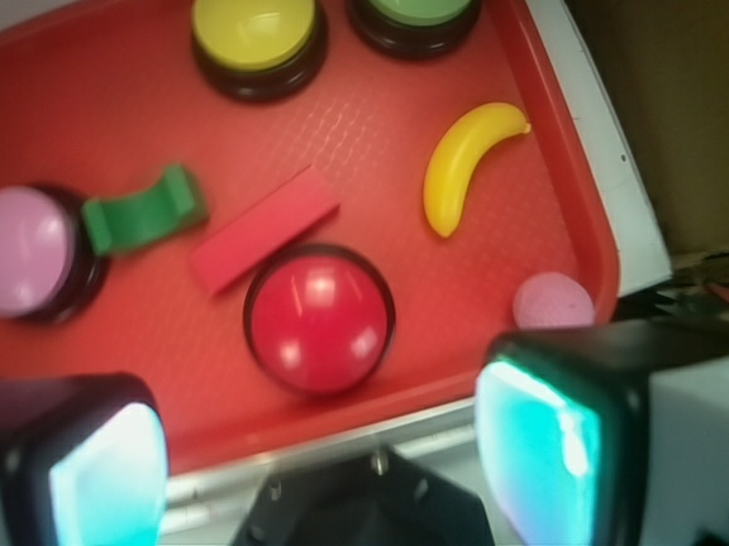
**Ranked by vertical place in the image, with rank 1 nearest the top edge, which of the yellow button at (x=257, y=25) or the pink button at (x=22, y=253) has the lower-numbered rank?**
The yellow button.

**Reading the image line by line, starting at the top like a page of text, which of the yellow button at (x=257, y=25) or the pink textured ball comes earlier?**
The yellow button.

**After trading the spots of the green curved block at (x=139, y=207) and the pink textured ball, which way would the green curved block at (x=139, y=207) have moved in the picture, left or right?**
Right.

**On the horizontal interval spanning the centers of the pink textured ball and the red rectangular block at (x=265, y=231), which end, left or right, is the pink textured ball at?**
Right.

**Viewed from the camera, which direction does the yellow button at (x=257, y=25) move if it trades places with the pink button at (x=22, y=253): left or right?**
Left.

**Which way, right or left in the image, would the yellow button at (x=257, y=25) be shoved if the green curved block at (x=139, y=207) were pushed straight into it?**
Right.

